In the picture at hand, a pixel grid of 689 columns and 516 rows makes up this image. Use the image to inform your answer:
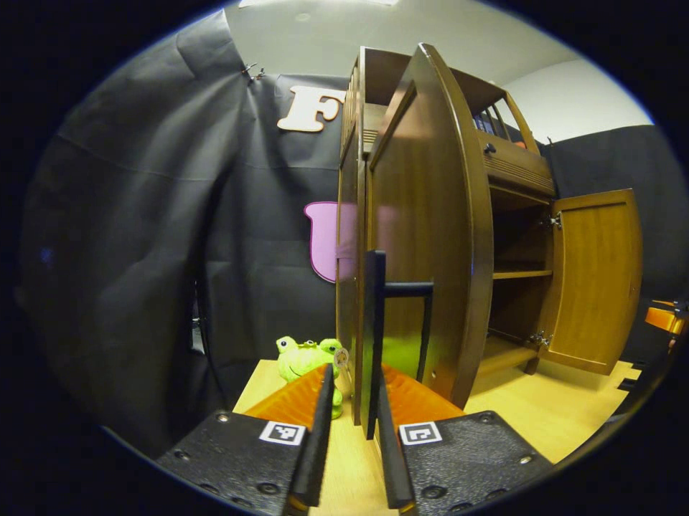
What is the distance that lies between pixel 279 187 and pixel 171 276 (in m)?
0.468

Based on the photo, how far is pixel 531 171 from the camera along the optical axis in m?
0.399

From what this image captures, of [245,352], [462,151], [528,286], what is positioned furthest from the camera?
[245,352]

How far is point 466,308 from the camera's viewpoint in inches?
3.83

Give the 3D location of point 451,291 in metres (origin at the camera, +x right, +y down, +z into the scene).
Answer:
(0.057, 0.020, 0.112)

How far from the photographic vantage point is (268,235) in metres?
0.698

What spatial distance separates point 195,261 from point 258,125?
0.604m

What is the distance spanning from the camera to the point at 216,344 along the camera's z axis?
54.8cm

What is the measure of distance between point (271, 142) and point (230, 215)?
0.337 m

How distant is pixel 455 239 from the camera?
0.112 m

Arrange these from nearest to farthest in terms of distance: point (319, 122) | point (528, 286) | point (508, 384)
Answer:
point (508, 384) → point (528, 286) → point (319, 122)

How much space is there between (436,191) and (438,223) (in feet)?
0.081

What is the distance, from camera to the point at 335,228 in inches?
28.96

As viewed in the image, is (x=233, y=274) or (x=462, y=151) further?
(x=233, y=274)

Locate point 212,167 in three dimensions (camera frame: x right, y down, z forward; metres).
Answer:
(-0.352, -0.274, 0.494)

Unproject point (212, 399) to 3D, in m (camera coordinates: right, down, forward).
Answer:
(-0.412, 0.487, 0.487)

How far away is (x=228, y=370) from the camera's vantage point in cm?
56.5

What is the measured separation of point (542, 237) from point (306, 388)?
0.697m

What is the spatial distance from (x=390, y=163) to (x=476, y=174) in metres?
0.160

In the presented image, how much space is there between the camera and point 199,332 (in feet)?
1.705

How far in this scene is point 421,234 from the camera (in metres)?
0.158

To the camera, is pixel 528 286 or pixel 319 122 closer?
pixel 528 286

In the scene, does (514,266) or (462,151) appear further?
(514,266)
